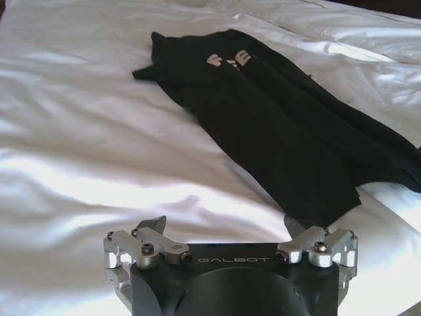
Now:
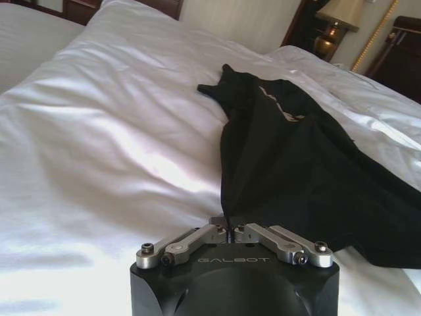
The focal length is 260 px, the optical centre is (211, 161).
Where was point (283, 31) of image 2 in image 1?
out of view
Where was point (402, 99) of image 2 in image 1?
[353, 11]
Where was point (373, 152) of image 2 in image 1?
[334, 81]
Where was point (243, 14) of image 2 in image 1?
out of view
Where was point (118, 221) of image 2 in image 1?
[49, 283]
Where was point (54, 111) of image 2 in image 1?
out of view
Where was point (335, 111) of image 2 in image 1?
[288, 47]
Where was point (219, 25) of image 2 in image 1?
out of view
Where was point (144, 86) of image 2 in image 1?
[63, 95]
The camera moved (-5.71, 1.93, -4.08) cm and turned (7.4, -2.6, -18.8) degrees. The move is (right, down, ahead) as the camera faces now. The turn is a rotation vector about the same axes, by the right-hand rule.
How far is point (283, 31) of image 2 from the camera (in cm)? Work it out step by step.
In image 1: out of view, so can't triangulate
Estimated depth ~ 367.9 cm
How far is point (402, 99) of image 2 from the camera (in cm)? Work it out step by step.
In image 1: (353, 11)
Lens distortion: small
Without the rotation = (353, 11) rotated by (-7.4, 2.6, 18.8) degrees = (396, 102)
Parallax in x = 396 - 402 = -6 px, too small to triangulate
Estimated depth ~ 109.8 cm
